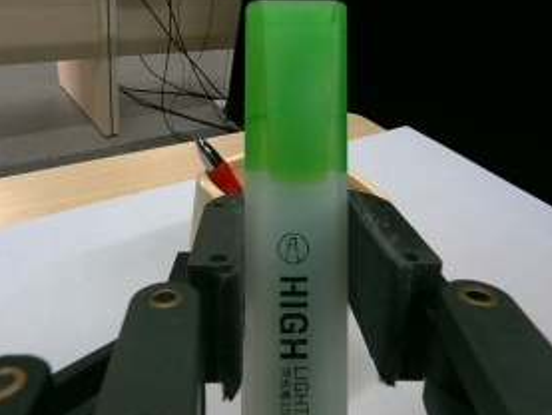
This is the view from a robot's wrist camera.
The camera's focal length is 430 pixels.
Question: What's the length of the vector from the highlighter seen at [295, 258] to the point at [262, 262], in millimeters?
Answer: The distance is about 7mm.

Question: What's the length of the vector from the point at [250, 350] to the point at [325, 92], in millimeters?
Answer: The distance is about 55mm.

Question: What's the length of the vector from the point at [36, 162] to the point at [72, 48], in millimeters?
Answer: The distance is about 420mm.

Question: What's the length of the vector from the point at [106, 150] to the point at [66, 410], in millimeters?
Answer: The distance is about 1720mm.

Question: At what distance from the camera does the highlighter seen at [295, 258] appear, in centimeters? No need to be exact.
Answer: It's about 9cm away.

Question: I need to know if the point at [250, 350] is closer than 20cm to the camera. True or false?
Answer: true

